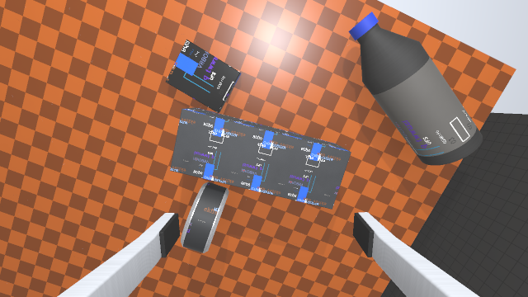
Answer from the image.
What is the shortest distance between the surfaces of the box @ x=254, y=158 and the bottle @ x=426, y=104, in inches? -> 2.7 in
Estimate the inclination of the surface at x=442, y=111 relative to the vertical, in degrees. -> 88 deg
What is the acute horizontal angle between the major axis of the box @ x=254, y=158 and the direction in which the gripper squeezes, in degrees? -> 15 deg
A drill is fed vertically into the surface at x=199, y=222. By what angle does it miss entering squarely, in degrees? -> 18 deg
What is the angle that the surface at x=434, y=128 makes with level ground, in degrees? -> 28 deg
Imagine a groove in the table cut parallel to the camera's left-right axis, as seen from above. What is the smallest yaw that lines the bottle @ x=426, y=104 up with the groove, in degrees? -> 49 deg
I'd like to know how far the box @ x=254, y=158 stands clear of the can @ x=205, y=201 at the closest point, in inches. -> 0.5 in
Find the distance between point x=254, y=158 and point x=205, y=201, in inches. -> 3.0 in
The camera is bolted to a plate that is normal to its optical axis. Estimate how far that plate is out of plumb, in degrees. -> 79 deg
